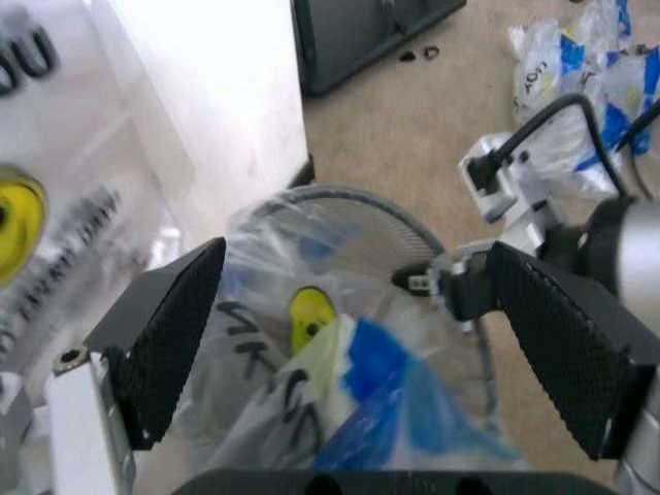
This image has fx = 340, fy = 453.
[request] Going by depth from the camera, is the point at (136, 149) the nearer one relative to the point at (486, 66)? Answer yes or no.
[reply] yes
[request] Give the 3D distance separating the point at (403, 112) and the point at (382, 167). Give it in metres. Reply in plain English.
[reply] In the real scene, the point at (403, 112) and the point at (382, 167) are separated by 0.182m, point to point.
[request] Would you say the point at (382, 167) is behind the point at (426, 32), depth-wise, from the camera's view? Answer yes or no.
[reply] no
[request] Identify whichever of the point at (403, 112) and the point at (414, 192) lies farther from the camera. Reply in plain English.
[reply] Between the point at (403, 112) and the point at (414, 192), the object deeper in the scene is the point at (403, 112).
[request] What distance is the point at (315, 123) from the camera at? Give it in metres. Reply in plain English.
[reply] The depth of the point at (315, 123) is 0.975m.
